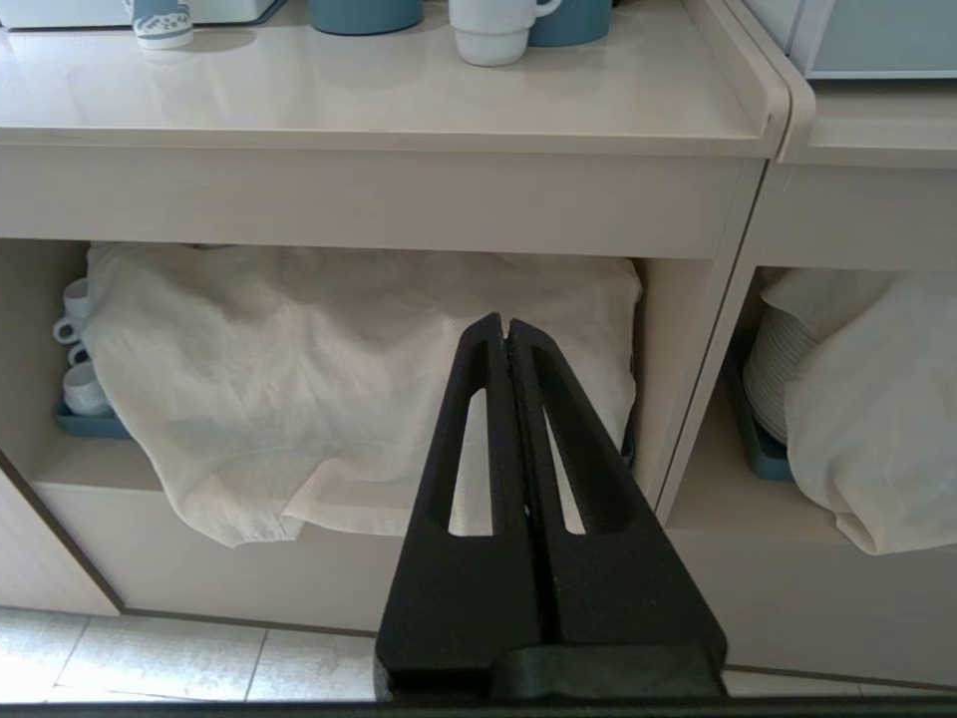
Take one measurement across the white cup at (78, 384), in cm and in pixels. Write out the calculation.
Physical size ≈ 7.2 cm
Opposite edges: (71, 368), (92, 415)
Size in the image = √((92 - 71)² + (415 - 368)²) = 51 px
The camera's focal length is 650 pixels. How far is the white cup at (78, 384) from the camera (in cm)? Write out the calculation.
Distance from the camera = focal length · physical size / size in the image = 650 · 7.2 / 51 = 91.8 cm
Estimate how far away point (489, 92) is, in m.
0.523
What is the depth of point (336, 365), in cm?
77.9
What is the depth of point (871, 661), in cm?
96.3
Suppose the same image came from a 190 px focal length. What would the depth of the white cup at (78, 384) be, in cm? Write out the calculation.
Distance from the camera = focal length · physical size / size in the image = 190 · 7.2 / 51 = 26.8 cm
